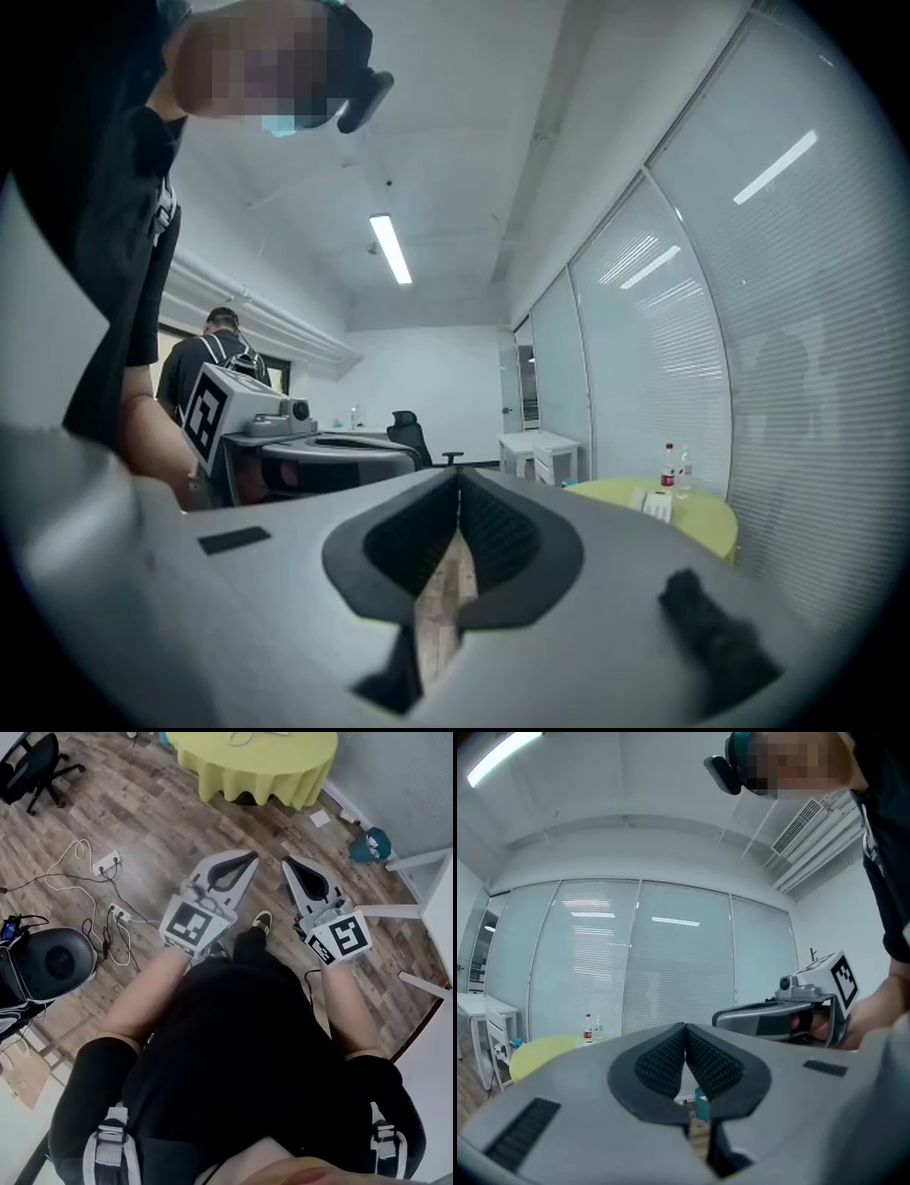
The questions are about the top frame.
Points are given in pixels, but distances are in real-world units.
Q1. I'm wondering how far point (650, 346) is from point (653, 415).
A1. About 1.3 ft

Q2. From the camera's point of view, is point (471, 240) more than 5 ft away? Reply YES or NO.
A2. YES

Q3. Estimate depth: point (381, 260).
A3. About 10.1 ft

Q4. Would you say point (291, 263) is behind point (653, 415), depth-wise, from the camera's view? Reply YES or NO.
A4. YES

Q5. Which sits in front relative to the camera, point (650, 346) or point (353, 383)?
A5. Point (650, 346)

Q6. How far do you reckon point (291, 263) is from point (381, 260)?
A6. About 4.3 ft

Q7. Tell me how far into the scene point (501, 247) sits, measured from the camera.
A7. About 9.6 ft

